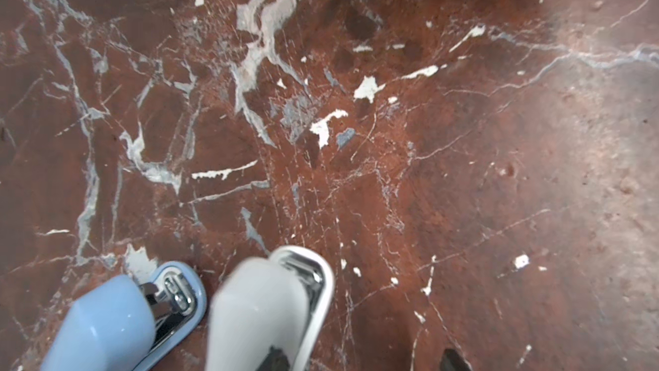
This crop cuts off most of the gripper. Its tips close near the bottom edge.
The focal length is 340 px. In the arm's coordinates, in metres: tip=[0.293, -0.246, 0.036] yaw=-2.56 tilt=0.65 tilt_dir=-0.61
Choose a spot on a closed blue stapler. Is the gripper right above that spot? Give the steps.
Closed blue stapler: at (116, 339)
Going straight down, the gripper lands at: (383, 334)
Error right in the image ≈ -0.079 m
Error up in the image ≈ 0.004 m
Image right, in the arm's axes = (cos(yaw), sin(yaw)) = (cos(-2.56), sin(-2.56)) = (-0.836, -0.549)
Image up, in the arm's axes = (-sin(yaw), cos(yaw)) = (0.549, -0.836)
Move = error right × image right + error up × image up = -0.079 × (-0.836, -0.549) + 0.004 × (0.549, -0.836) = (0.068, 0.040) m
Target = tip + move = (0.293, -0.246) + (0.068, 0.040) = (0.361, -0.206) m
Length of the move = √(0.068² + 0.040²) = 0.079 m
Lined up (within 0.02 m)? 0.079 ≥ 0.02, so no
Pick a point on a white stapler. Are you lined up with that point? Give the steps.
White stapler: at (260, 323)
Going straight down, the gripper lands at: (383, 334)
Error right in the image ≈ -0.027 m
Error up in the image ≈ 0.012 m
Image right, in the arm's axes = (cos(yaw), sin(yaw)) = (cos(-2.56), sin(-2.56)) = (-0.836, -0.549)
Image up, in the arm's axes = (-sin(yaw), cos(yaw)) = (0.549, -0.836)
Move = error right × image right + error up × image up = -0.027 × (-0.836, -0.549) + 0.012 × (0.549, -0.836) = (0.029, 0.005) m
Target = tip + move = (0.293, -0.246) + (0.029, 0.005) = (0.322, -0.241) m
Length of the move = √(0.029² + 0.005²) = 0.029 m
Lined up (within 0.02 m)? 0.029 ≥ 0.02, so no
